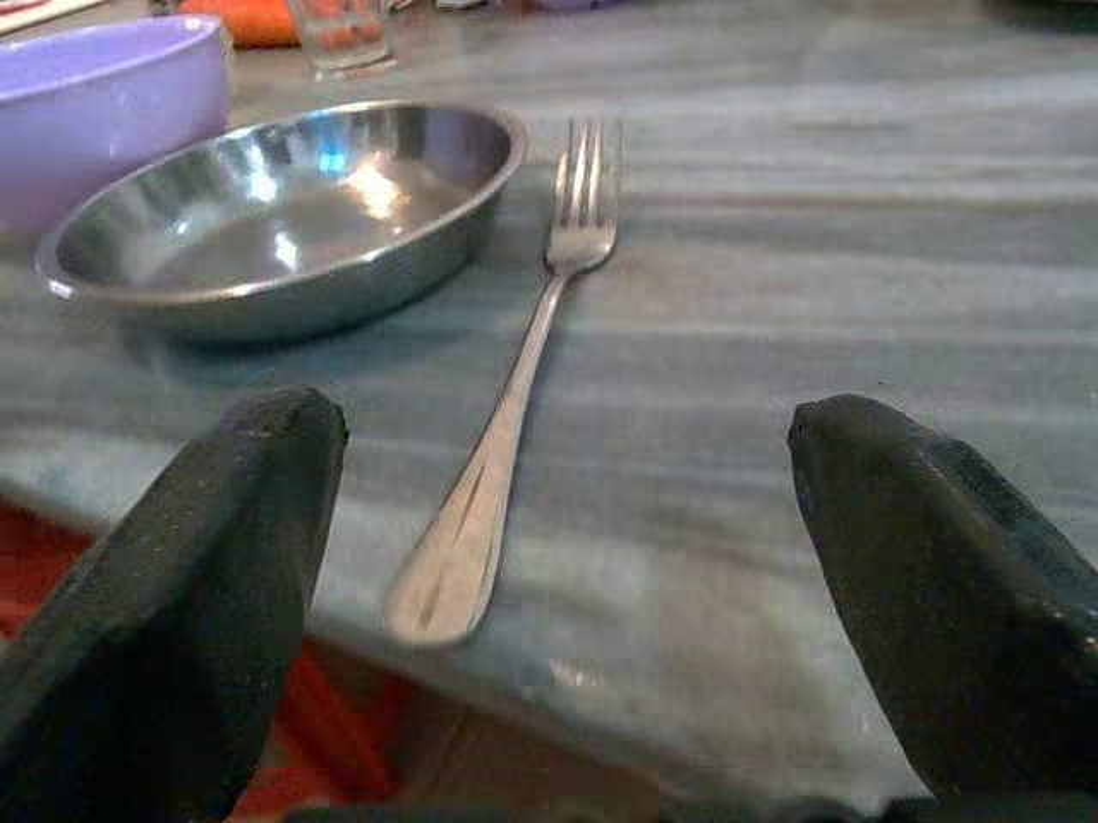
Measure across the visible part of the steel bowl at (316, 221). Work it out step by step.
True span ~ 13.0 cm
Opposite edges: (49, 285), (511, 176)
Span in pixels = sqrt((511 - 49)**2 + (285 - 176)**2) = 475 px
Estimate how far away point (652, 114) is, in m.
0.318
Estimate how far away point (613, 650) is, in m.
0.113
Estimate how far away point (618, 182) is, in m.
0.258
